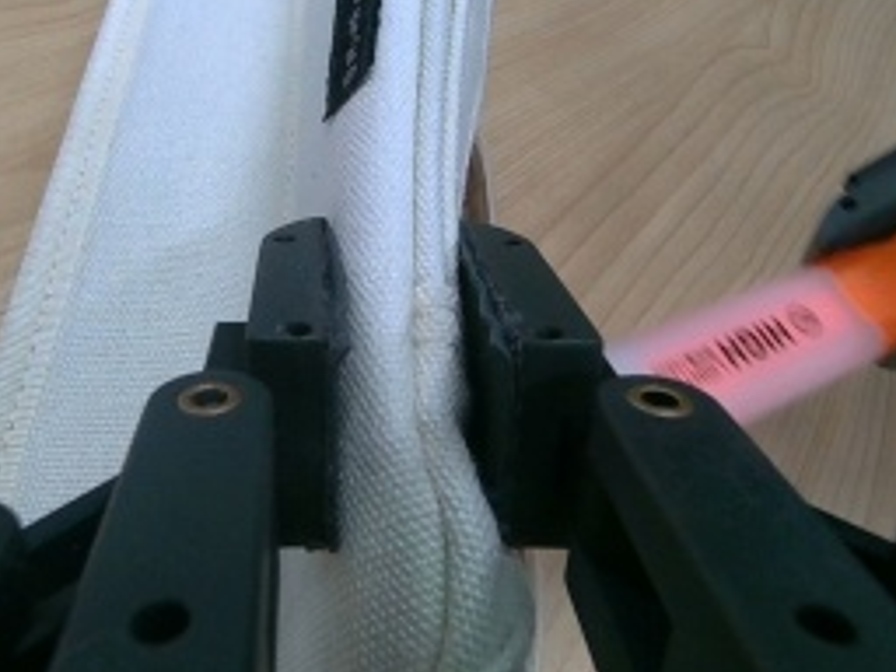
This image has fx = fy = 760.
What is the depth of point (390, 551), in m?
0.087
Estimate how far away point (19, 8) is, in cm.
21.9
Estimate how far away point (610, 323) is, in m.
0.228
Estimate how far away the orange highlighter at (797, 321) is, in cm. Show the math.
Real size ≈ 2.3 cm
Edge pixels: (782, 283), (822, 383)
Apparent size = sqrt((822 - 782)^2 + (383 - 283)^2) = 108 px
Distance = focal length * real size / apparent size = 760 * 2.3 / 108 = 16.2 cm
